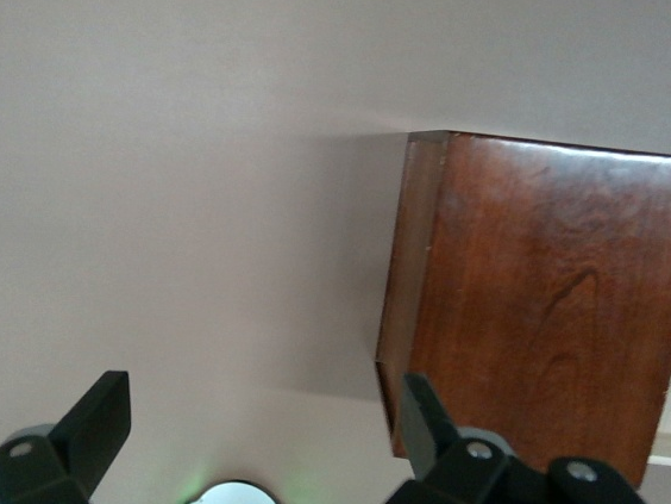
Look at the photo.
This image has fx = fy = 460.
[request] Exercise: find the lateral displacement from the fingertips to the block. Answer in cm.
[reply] 24.1cm right.
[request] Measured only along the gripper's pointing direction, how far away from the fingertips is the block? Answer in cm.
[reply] Approximately 28.4cm.
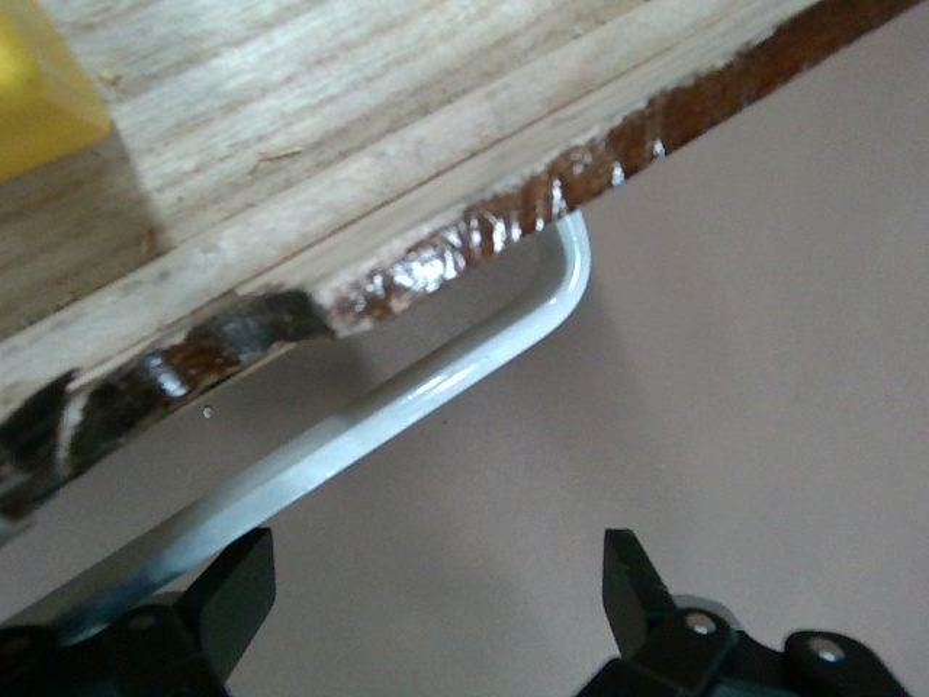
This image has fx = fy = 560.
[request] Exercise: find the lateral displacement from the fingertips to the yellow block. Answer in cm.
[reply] 7.1cm left.
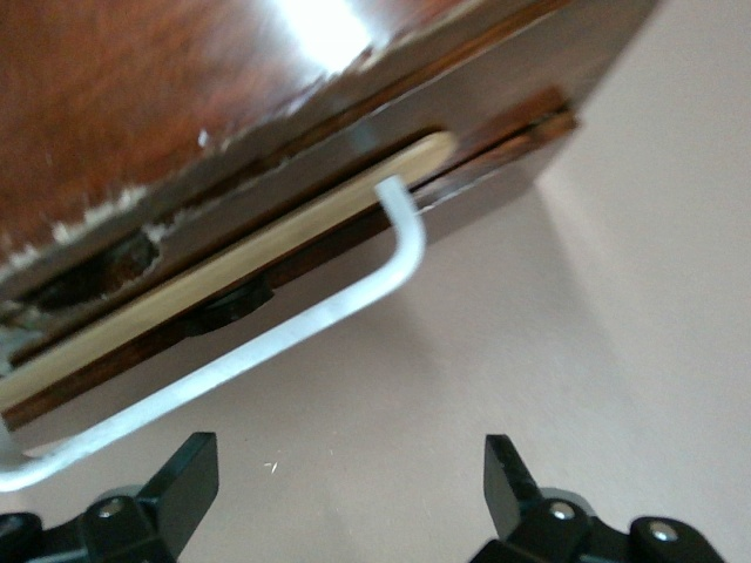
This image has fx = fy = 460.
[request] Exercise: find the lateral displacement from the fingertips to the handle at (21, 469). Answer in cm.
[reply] 10.3cm left.
